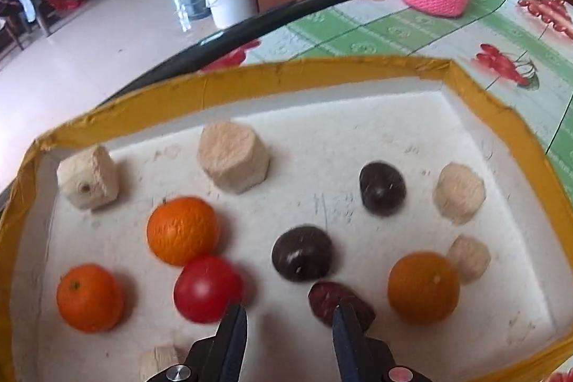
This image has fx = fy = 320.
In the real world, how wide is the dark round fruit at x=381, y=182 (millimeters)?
Approximately 23 millimetres.

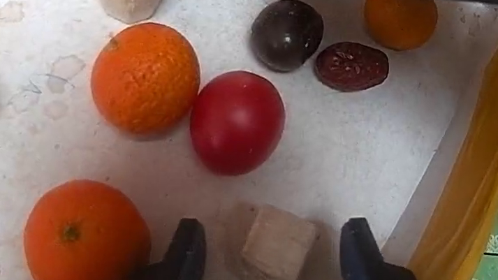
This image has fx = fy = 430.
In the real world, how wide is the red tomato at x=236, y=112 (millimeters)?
Approximately 28 millimetres.

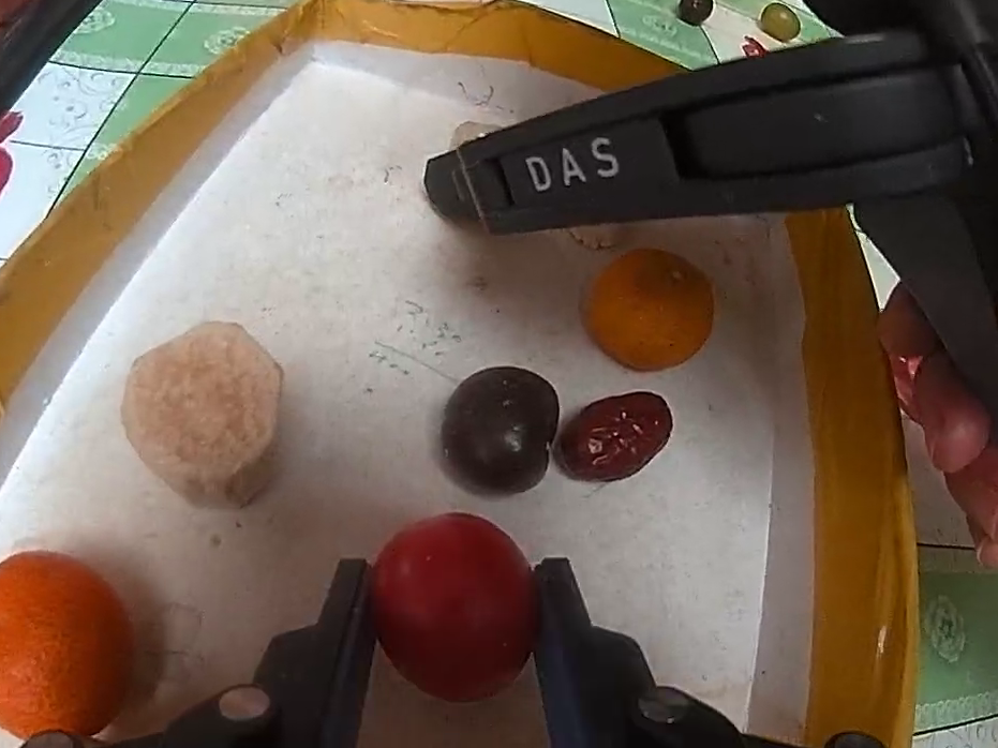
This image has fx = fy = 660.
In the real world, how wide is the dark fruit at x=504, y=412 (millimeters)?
Approximately 24 millimetres.

